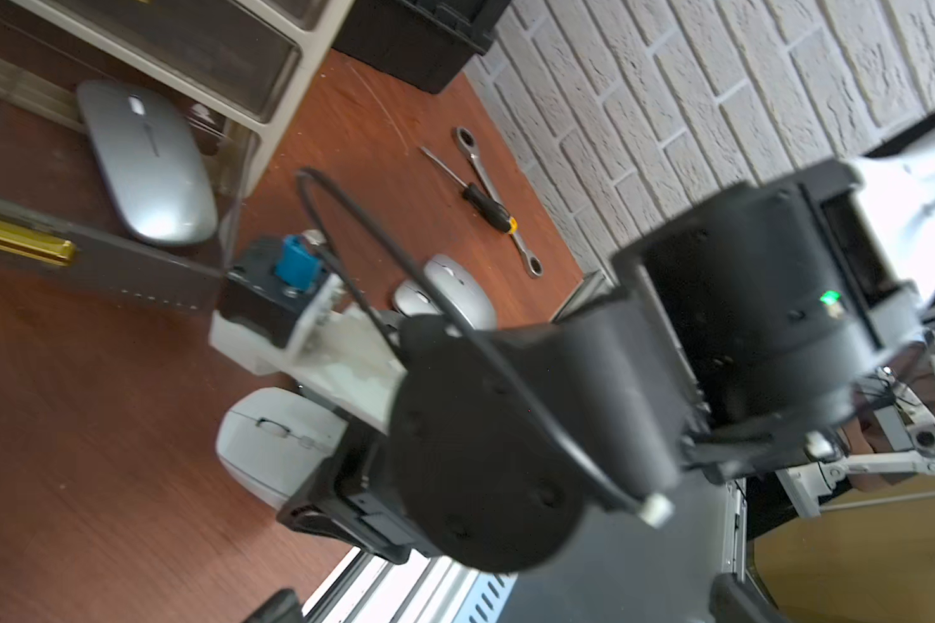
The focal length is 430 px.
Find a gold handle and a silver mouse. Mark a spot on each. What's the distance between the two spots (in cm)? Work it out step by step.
Gold handle: at (44, 252), depth ≈ 21.4 cm
Silver mouse: at (145, 149), depth ≈ 27.2 cm
Gap in the image plane ≈ 7.5 cm
Depth gap = 27.2 - 21.4 = 5.8 cm
Total distance = √(gap in the image plane² + depth gap²) = √(7.5² + 5.8²) = 9.5 cm
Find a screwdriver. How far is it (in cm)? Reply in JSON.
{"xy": [491, 209], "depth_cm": 57.4}
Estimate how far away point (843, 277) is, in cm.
14.4
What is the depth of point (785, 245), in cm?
14.2
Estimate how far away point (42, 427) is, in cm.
23.0
